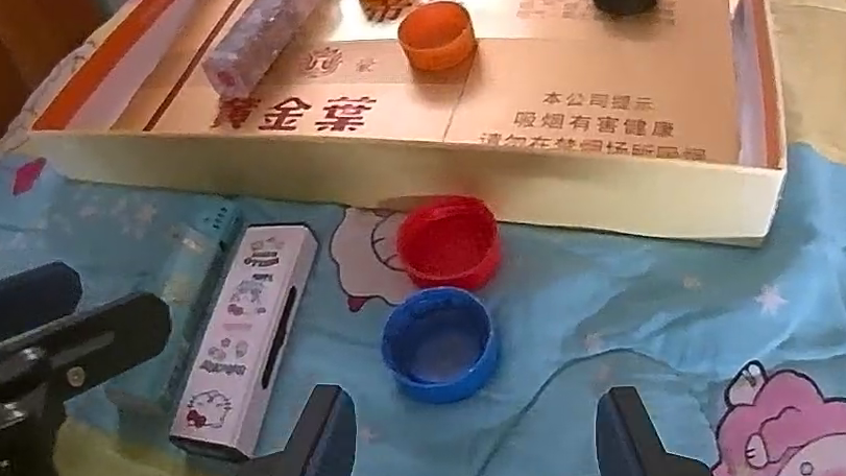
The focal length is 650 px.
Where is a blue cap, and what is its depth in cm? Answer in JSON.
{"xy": [441, 346], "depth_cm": 17.5}
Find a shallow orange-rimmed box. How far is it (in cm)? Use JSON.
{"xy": [389, 173], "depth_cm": 19.7}
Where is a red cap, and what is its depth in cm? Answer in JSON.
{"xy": [449, 241], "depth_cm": 19.5}
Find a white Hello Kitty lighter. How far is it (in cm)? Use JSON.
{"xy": [248, 346], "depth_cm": 17.7}
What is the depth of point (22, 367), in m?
0.117
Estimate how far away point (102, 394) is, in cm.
18.6
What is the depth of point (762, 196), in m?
0.164
